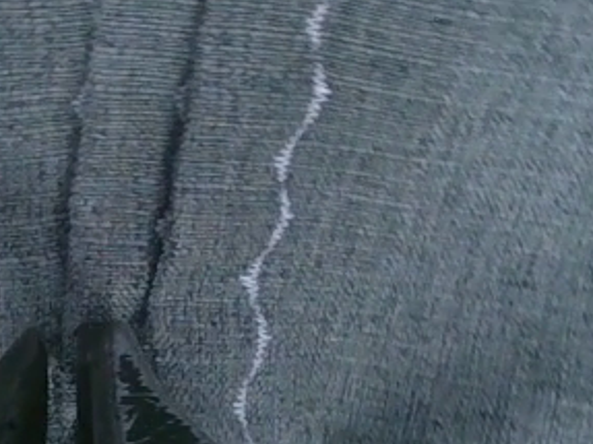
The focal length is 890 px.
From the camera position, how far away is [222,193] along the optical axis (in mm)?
150

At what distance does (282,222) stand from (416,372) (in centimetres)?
4.2

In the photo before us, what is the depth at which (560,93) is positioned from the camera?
0.517 feet

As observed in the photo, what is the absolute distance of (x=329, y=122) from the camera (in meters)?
0.150

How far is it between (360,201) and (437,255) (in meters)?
0.018

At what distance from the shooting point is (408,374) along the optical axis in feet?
0.575

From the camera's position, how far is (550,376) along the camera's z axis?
179 millimetres

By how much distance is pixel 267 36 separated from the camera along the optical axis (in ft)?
0.461

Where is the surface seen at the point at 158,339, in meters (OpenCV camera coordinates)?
(-0.025, 0.021, 0.157)

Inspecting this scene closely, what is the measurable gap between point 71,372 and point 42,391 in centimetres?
3.9

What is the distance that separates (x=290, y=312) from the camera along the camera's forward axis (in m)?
0.164

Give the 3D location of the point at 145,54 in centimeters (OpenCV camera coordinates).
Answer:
(-2.4, -2.6, 13.6)

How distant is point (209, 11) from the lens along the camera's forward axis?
136mm

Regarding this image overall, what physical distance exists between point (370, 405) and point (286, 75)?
0.068m

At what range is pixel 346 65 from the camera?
14.6 cm

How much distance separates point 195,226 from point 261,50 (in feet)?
0.104

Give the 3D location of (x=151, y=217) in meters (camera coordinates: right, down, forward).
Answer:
(-0.025, -0.001, 0.149)

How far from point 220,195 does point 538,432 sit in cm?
8.0
